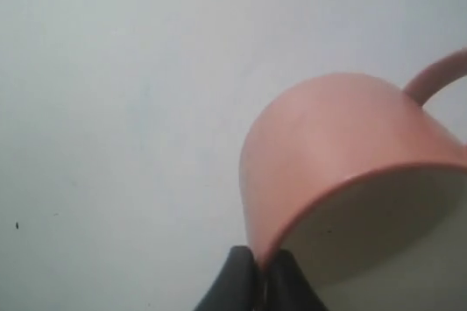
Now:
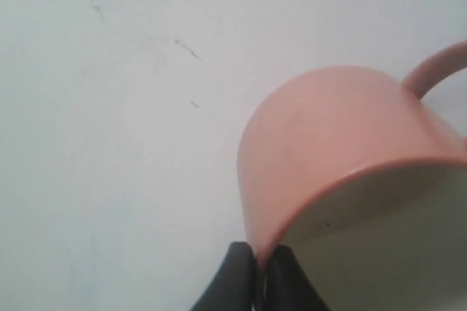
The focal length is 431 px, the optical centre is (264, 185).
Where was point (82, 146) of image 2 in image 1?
[141, 27]
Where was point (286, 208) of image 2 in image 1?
moved
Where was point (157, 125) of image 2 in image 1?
[189, 10]
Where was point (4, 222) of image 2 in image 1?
[88, 83]
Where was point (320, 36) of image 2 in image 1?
out of view
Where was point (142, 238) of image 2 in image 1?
[182, 89]
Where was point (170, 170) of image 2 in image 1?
[199, 40]
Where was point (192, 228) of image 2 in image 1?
[216, 80]
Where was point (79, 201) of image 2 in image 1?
[138, 65]
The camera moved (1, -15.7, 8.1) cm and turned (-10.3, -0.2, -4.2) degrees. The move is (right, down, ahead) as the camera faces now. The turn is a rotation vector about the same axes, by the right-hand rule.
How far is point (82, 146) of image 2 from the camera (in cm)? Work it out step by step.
In image 1: (141, 27)
Lens distortion: small
Corrected for the turn = (141, 27) rotated by (10.3, 0.2, 4.2) degrees = (148, -78)
Disparity in y = -78 − 146 = -224 px
Pixels from centre = -78 − 185 = -263 px
Depth = (focal length × move down − pixels from centre × move ahead) ÷ disparity = (431 × (-15.7) − (-263) × 8.1) ÷ (-224) = (-6766.7 − (-2130.3)) ÷ (-224) = -4636.4 ÷ (-224) = 20.7 cm
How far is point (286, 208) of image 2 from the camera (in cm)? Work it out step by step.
In image 1: it moved, so can't triangulate
Depth by eye ≈ 11.2 cm
